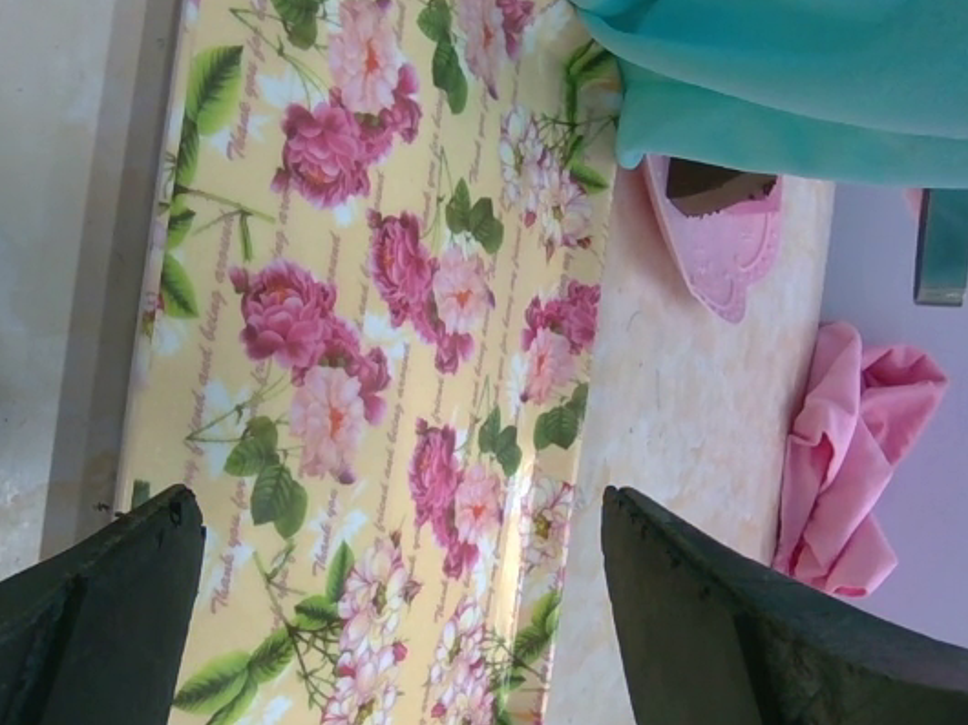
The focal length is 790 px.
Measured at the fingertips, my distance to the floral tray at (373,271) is 0.109 meters.
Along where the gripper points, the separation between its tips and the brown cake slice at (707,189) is 0.261 meters.
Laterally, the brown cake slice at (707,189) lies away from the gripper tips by 0.157 meters right.
